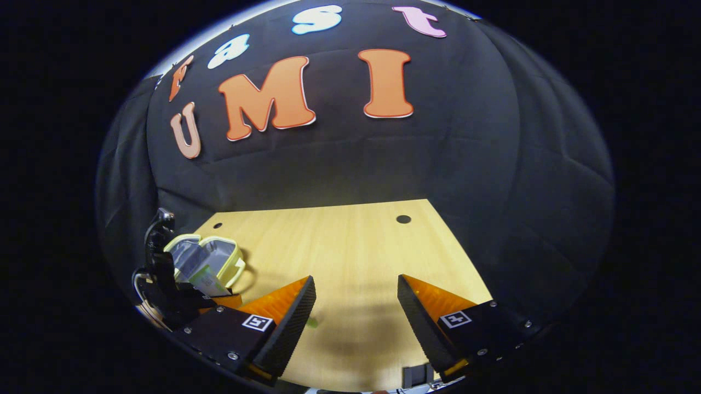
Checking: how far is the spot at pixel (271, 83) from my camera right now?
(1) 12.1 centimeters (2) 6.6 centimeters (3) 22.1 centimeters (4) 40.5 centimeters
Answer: 4
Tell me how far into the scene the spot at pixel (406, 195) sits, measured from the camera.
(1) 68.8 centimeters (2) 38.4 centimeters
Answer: 1
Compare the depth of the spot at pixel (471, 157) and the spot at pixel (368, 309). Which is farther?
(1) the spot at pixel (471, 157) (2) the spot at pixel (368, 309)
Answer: 1
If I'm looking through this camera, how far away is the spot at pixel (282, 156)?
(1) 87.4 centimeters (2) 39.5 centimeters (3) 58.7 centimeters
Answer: 3
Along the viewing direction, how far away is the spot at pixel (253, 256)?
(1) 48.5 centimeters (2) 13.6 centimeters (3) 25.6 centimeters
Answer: 1
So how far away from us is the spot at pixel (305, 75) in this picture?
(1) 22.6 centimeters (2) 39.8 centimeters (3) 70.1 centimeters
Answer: 2
